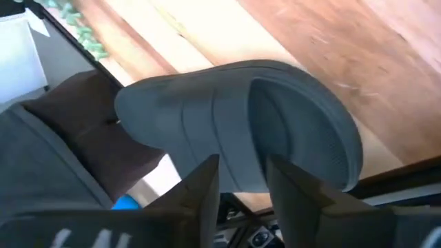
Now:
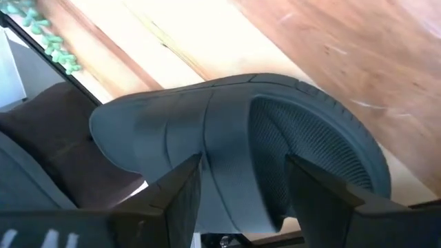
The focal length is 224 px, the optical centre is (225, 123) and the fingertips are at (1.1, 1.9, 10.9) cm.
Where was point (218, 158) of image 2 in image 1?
[224, 132]
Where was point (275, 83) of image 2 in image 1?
[271, 68]
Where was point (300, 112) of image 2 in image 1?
[291, 93]
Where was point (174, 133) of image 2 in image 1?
[189, 112]
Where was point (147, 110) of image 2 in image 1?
[165, 91]
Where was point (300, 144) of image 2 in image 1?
[292, 121]
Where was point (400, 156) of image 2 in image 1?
[373, 129]
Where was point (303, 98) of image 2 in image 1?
[294, 81]
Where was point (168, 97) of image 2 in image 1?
[183, 80]
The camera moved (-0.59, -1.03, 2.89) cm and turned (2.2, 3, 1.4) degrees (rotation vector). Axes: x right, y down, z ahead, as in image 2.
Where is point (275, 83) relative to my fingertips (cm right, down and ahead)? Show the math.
Same point in image 1: (271, 68)
Lens distortion: small
Corrected for the turn = (271, 68) rotated by (-2.2, -3, -1.4) degrees = (257, 77)
Shift in x = 257 − 275 = -18 px
Pixels from centre = 257 − 225 = 32 px
Depth = (focal length × move right − pixels from centre × move ahead) / shift = (224 × (-0.59) − 32 × 2.89) / (-18) = (-132.16 − 92.48) / (-18) = -224.64 / (-18) = 12.5 cm
Right of the camera = (x − centre x) × depth / focal length = (275 − 225) × 12.5 / 224 = 2.8 cm
Down from the camera = (y − centre y) × depth / focal length = (83 − 123) × 12.5 / 224 = -2.2 cm
From the fingertips = (right, down, depth) − fingertips = (2.8, -2.2, 12.5) − (1.1, 1.9, 10.9) = (1.7, -4.1, 1.6) cm
Between the fingers? no
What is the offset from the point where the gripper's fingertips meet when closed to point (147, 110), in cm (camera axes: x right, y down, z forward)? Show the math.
Same point in image 1: (165, 91)
Lens distortion: small
Corrected for the turn = (165, 91) rotated by (-2.2, -3, -1.4) degrees = (152, 101)
Shift in y = 101 − 110 = -9 px, too small to triangulate
Estimated depth ≈ 16.5 cm
Right of the camera = (x − centre x) × depth / focal length = (147 − 225) × 16.5 / 224 = -5.7 cm
Down from the camera = (y − centre y) × depth / focal length = (110 − 123) × 16.5 / 224 = -1.0 cm
From the fingertips = (right, down, depth) − fingertips = (-5.7, -1.0, 16.5) − (1.1, 1.9, 10.9) = (-6.8, -2.9, 5.6) cm
Between the fingers? no
